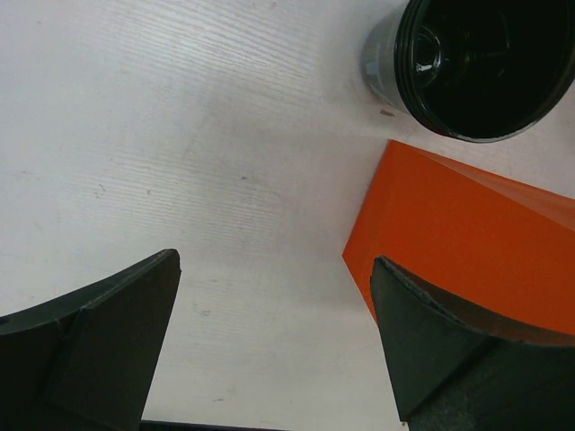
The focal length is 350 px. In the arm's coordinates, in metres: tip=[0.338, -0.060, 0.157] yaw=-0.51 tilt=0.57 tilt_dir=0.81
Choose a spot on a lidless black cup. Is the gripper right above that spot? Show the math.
Lidless black cup: pixel (478, 69)
Where the gripper would land: (254, 182)
Offset right in the picture ≈ 0.139 m
Offset up in the picture ≈ 0.083 m
Picture right, in the arm's axes = (cos(yaw), sin(yaw)) = (cos(-0.51), sin(-0.51)) = (0.873, -0.488)
Picture up, in the arm's axes = (-sin(yaw), cos(yaw)) = (0.488, 0.873)
Move = offset right * picture right + offset up * picture up = 0.139 * (0.873, -0.488) + 0.083 * (0.488, 0.873) = (0.162, 0.005) m
Goal = tip + move = (0.338, -0.060) + (0.162, 0.005) = (0.500, -0.055) m
Distance to move = sqrt(0.162^2 + 0.005^2) = 0.162 m
Lined up (within 0.02 m)? 0.162 >= 0.02, so no
